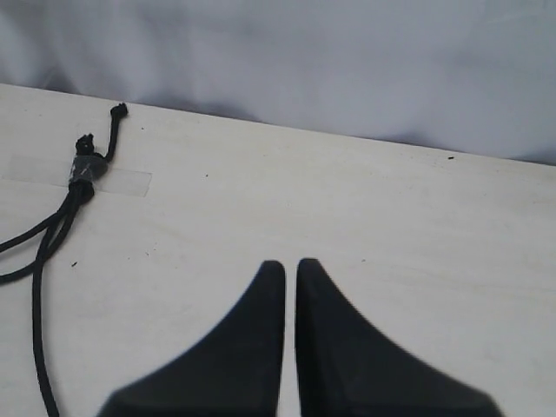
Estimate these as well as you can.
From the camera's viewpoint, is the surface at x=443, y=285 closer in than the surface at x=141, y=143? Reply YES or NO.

YES

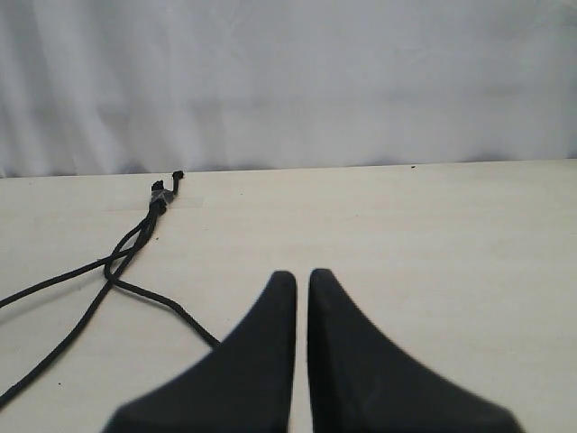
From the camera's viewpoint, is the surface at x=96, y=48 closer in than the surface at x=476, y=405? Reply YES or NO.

NO

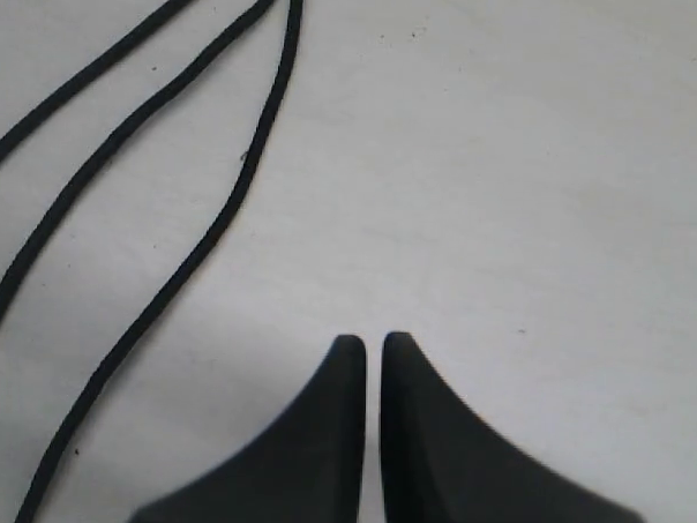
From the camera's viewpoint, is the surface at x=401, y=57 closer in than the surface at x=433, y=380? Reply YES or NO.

NO

